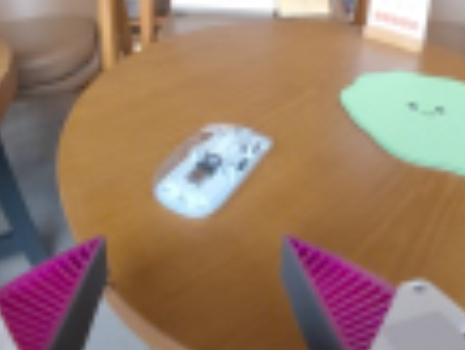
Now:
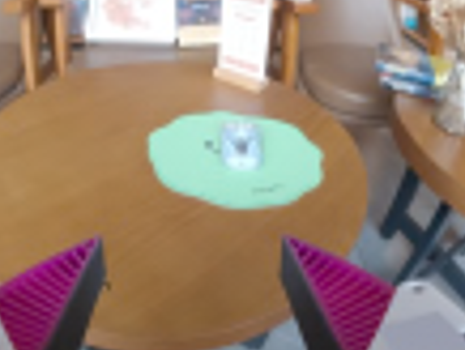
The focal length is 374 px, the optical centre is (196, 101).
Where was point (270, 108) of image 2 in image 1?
[439, 70]
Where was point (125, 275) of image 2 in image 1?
hidden
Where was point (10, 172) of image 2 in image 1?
[154, 151]
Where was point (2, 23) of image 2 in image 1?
out of view
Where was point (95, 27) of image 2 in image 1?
out of view
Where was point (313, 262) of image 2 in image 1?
on the gripper
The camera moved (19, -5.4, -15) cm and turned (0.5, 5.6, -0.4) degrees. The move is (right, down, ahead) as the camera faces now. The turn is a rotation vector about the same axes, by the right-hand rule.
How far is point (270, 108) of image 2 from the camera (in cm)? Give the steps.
Same point in image 1: (439, 70)
Lens distortion: too large to triangulate
Depth by eye: about 65.6 cm
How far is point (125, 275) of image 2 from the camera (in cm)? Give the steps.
Same point in image 1: hidden, so can't triangulate
Depth by eye: about 34.5 cm
